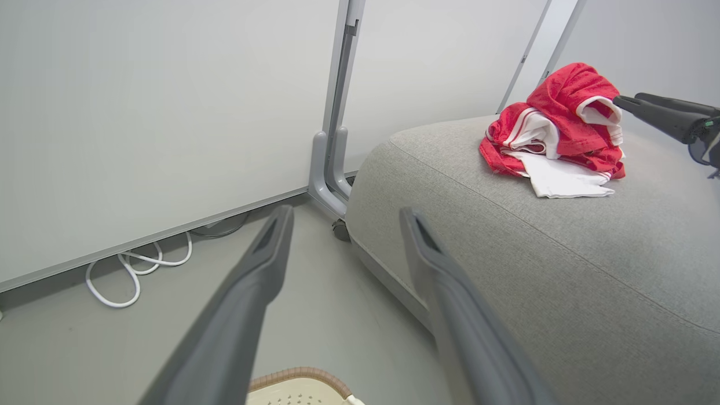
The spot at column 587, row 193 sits 39 cm from the camera.
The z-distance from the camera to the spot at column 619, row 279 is 30 cm.
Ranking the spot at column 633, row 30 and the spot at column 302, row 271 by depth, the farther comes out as the spot at column 633, row 30.
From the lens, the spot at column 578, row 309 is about 32 cm away.
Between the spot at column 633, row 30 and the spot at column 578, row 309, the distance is 127 cm.
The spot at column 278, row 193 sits 74 cm from the camera.
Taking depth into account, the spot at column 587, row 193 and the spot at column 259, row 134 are 60 cm apart.
